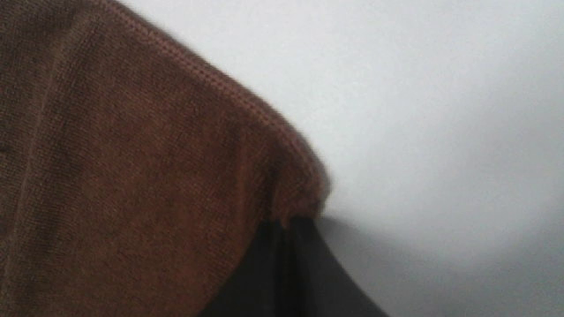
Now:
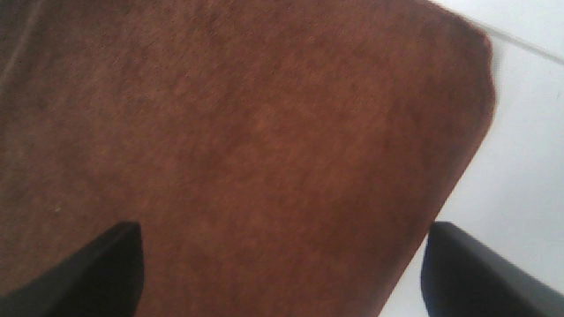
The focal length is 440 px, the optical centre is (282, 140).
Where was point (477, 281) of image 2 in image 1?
on the gripper
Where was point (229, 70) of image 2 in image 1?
out of view
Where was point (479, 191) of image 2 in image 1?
out of view
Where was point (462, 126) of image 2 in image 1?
out of view
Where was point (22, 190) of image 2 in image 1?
out of view
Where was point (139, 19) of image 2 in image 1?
out of view
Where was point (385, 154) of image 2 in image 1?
out of view
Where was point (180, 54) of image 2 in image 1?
out of view
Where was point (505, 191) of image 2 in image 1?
out of view
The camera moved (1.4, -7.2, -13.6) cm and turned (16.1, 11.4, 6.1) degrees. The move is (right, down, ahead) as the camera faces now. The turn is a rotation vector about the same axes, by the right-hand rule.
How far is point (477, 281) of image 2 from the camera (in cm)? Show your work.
Match in image 1: it moves with the camera, so can't triangulate
Depth ≈ 9.2 cm
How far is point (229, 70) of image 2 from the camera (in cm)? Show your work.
Match in image 1: out of view, so can't triangulate
Depth ≈ 28.0 cm
